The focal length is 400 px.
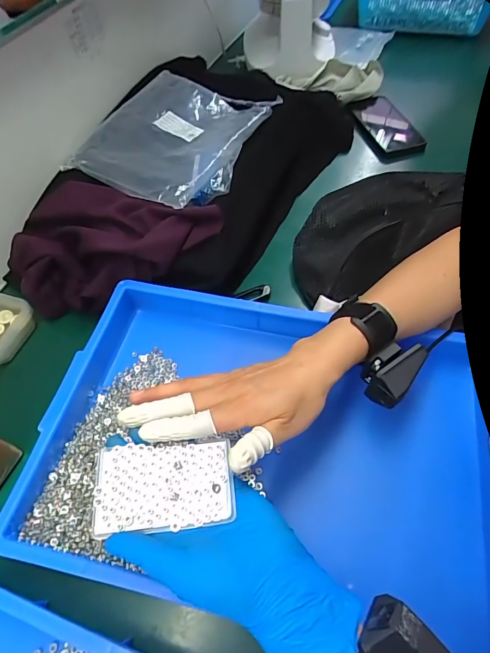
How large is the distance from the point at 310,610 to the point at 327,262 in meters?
0.36

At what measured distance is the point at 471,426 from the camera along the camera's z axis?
41.7cm

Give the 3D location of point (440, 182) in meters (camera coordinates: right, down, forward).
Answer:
(0.251, -0.184, 0.510)

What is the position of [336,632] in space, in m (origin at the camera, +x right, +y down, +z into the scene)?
(0.053, 0.179, 0.233)

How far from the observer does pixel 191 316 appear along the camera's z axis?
48.7 centimetres

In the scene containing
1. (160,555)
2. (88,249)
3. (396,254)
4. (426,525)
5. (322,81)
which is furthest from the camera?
(322,81)

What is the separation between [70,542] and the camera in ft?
1.13

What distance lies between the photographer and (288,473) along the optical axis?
390 millimetres

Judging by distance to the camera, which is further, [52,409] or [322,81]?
[322,81]

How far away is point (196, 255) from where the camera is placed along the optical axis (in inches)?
18.82

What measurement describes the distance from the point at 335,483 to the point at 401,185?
383 mm

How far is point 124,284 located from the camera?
0.47 meters

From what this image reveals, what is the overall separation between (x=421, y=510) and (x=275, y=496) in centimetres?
14.6

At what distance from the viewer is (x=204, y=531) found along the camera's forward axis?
0.26 meters

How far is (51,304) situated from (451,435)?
19.15 inches

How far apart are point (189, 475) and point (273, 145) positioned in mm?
506

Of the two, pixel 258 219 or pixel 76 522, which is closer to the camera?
pixel 76 522

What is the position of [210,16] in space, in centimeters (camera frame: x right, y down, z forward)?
(-7.8, -70.8, 90.8)

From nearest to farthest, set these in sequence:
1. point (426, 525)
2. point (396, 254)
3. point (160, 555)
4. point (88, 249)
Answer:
1. point (160, 555)
2. point (426, 525)
3. point (88, 249)
4. point (396, 254)

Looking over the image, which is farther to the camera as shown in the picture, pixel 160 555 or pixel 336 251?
pixel 336 251

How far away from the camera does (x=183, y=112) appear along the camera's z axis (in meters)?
0.61

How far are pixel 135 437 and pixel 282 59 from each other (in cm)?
79.2

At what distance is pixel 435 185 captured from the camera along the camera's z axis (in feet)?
1.67
